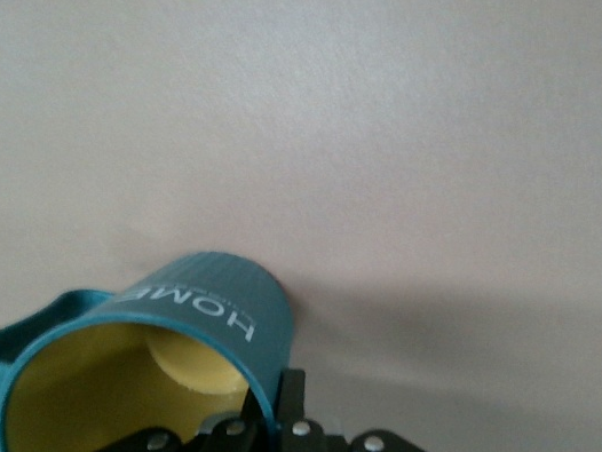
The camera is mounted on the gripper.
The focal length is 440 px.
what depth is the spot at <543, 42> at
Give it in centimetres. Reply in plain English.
Measured from the camera, the spot at <543, 42> is 18.9 centimetres away.
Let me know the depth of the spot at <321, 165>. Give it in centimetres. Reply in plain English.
The depth of the spot at <321, 165> is 20.9 centimetres.
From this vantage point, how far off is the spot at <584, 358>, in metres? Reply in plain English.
Looking through the camera, the spot at <584, 358> is about 0.197 metres away.
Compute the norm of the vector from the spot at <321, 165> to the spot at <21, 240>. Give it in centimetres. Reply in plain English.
The straight-line distance between the spot at <321, 165> and the spot at <21, 240> is 16.5 centimetres.
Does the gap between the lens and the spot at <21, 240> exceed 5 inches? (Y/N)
Y
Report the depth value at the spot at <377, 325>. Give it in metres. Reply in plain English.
From the lens, the spot at <377, 325> is about 0.211 metres away.
